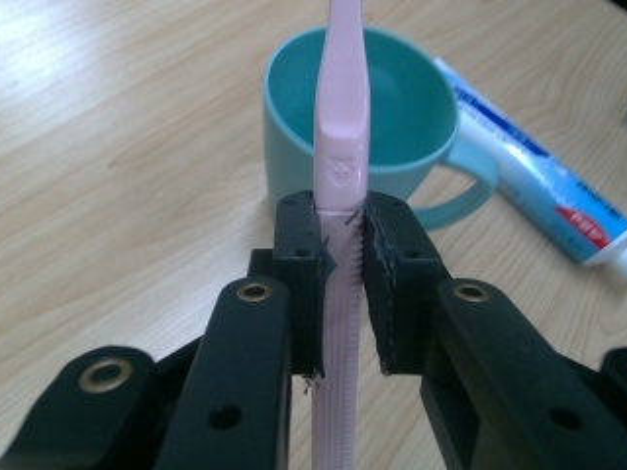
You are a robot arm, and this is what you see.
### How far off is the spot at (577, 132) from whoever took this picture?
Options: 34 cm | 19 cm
34 cm

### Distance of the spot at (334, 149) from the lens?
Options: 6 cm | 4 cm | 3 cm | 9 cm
9 cm

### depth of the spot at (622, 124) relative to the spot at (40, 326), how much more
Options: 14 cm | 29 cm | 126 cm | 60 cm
14 cm

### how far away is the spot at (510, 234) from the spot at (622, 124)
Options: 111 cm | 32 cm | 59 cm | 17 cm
17 cm

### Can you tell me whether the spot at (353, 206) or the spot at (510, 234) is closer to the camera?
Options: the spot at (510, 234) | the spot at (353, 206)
the spot at (353, 206)

